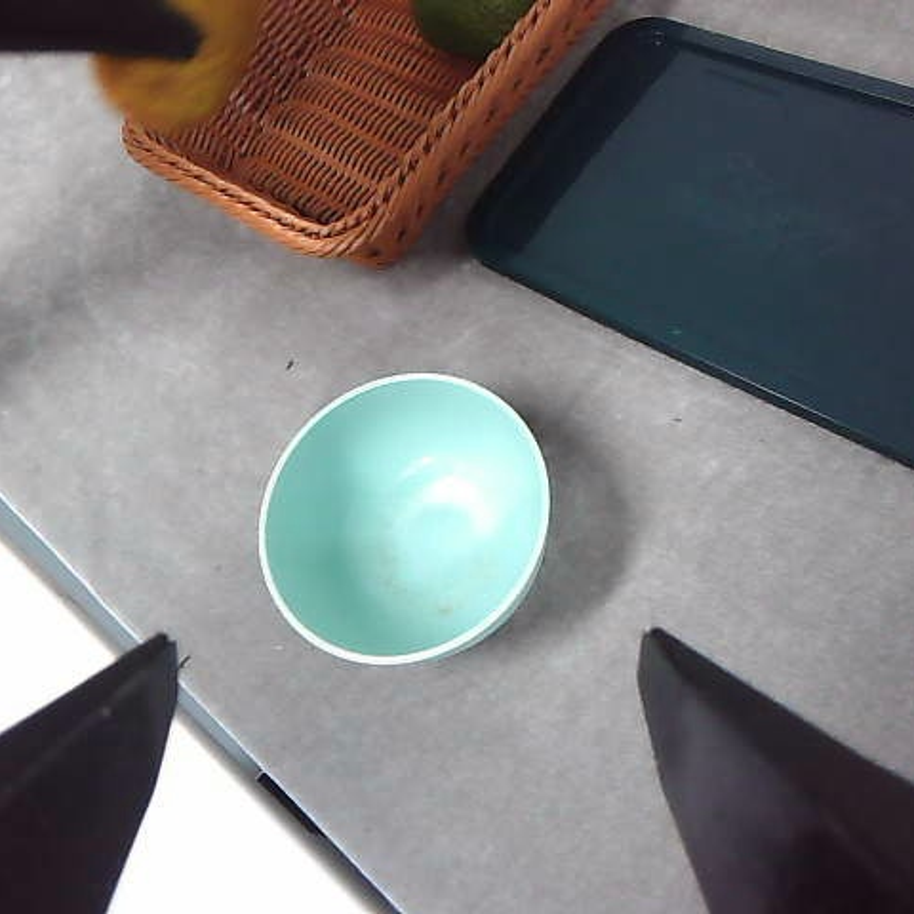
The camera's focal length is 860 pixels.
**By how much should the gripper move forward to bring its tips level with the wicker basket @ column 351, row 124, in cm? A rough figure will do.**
43 cm.

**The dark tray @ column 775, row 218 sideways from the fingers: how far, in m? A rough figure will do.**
Right 0.17 m.

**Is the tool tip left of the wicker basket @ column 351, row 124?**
No.

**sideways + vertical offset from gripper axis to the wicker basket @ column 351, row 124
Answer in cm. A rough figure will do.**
Left 3 cm and up 7 cm.

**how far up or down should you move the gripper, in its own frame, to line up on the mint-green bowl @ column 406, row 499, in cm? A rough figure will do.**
Down 9 cm.

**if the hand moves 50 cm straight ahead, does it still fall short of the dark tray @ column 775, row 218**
No.

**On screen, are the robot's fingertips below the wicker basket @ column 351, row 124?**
Yes.

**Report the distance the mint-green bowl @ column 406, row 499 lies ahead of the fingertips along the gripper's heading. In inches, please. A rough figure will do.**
10 in.

